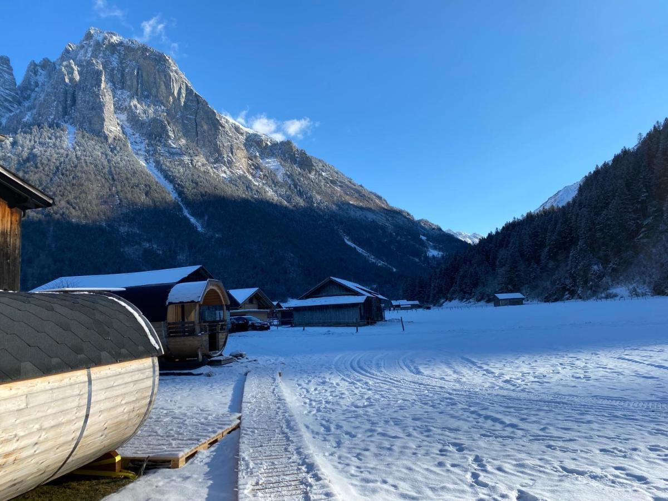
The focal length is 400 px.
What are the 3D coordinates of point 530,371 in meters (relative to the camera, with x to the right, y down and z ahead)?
(6.05, 3.72, 12.16)

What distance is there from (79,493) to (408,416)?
5514 millimetres

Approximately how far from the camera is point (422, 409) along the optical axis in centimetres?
834

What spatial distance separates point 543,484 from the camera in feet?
14.6

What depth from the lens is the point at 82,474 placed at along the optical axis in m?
5.41

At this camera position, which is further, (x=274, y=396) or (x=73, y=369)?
(x=274, y=396)

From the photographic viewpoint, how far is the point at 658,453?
5230mm

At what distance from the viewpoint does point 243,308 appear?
1718 inches

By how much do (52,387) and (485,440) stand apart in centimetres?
580

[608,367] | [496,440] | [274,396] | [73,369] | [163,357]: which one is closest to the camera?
[73,369]

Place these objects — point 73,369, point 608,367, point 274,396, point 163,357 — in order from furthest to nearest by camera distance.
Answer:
point 163,357, point 608,367, point 274,396, point 73,369

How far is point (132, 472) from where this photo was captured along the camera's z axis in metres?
5.43

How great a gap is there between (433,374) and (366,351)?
734cm

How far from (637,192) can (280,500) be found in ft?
281

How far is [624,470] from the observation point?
4754 millimetres

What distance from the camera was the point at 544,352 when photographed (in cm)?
1616

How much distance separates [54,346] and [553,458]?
241 inches

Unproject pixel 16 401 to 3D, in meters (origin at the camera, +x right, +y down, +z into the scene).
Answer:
(-2.75, 1.31, 3.43)

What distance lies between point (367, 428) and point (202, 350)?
35.6ft

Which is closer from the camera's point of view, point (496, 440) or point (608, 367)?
point (496, 440)

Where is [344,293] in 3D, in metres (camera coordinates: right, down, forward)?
(1.13, 4.68, 43.44)

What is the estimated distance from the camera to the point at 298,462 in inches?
212

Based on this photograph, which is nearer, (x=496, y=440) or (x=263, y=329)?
(x=496, y=440)
